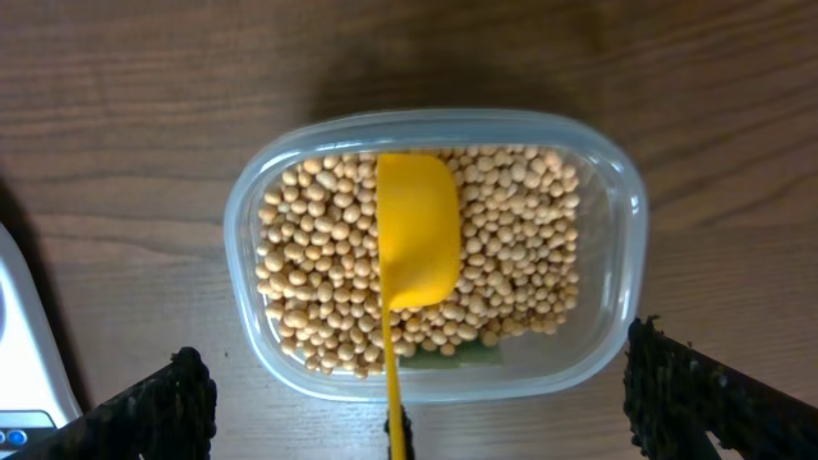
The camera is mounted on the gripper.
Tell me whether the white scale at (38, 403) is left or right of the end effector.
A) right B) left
B
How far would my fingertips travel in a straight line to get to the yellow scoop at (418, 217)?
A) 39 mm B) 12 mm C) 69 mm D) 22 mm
C
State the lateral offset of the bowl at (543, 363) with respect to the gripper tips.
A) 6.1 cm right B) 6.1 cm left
A
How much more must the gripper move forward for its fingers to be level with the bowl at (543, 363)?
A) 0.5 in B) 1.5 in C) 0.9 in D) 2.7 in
D
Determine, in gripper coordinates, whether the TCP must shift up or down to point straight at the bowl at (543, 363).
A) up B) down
B
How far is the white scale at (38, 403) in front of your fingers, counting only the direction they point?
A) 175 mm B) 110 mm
B
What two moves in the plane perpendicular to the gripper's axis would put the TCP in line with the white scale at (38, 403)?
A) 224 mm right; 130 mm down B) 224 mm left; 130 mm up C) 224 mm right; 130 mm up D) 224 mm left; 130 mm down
D
